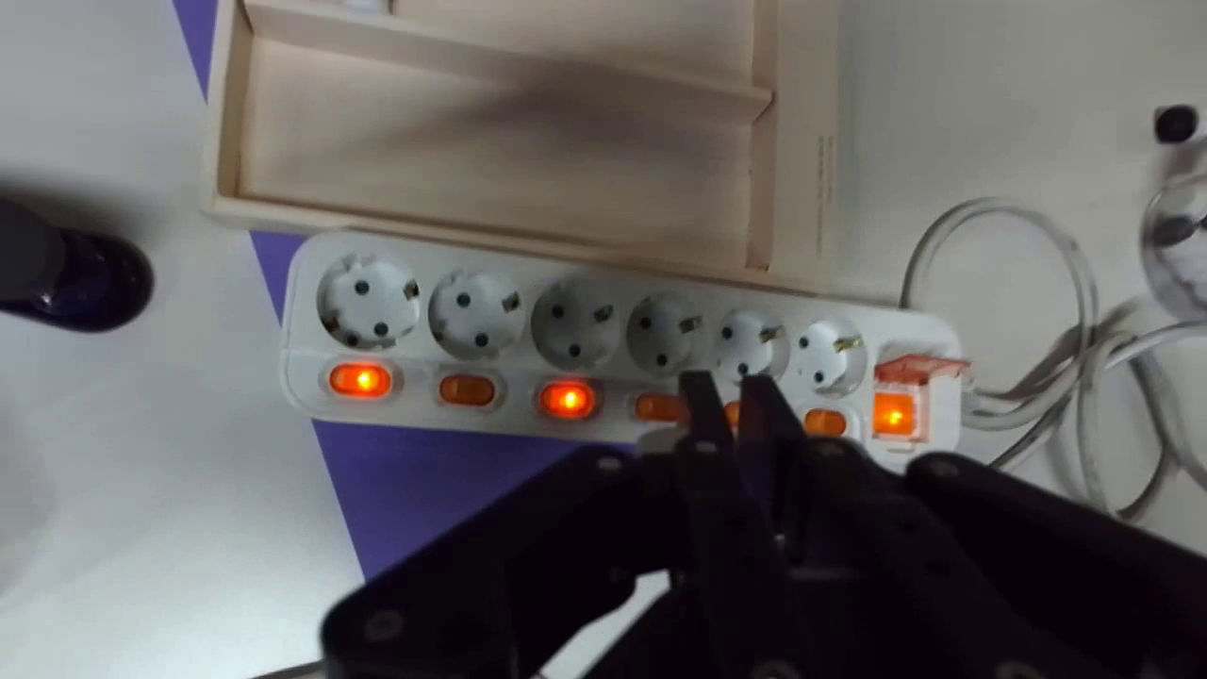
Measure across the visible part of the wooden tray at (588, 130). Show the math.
Real size: about 28.4 cm
Edges: (209, 124), (833, 146)
Apparent size = sqrt((833 - 209)^2 + (146 - 124)^2) = 624 px
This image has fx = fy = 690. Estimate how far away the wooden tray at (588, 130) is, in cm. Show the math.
Distance from the camera = focal length * real size / apparent size = 690 * 28.4 / 624 = 31.4 cm
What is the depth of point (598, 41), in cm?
35.1
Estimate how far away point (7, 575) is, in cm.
26.7
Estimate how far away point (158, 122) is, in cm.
29.6
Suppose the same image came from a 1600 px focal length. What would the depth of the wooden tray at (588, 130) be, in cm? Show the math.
Distance from the camera = focal length * real size / apparent size = 1600 * 28.4 / 624 = 72.8 cm
